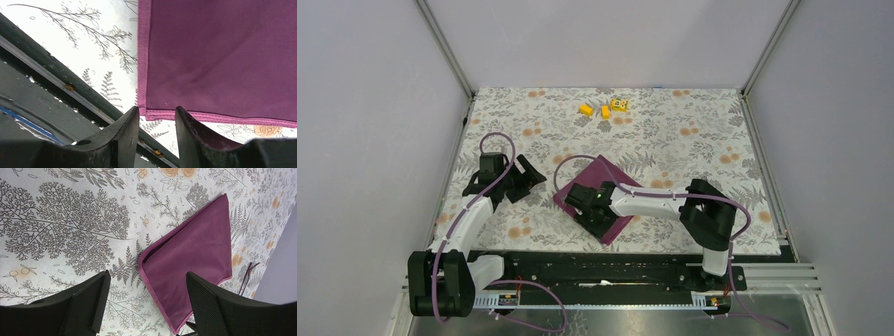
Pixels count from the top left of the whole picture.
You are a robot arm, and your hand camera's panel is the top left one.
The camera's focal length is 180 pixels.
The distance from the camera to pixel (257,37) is 12.6 centimetres.
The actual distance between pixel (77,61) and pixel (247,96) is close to 15.5 centimetres.
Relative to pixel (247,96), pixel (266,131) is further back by 3.0 centimetres.
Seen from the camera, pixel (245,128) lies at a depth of 18.7 centimetres.
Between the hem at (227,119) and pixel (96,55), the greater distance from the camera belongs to the hem at (227,119).
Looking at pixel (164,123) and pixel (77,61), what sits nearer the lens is pixel (77,61).
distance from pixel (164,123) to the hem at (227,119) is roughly 6.7 centimetres
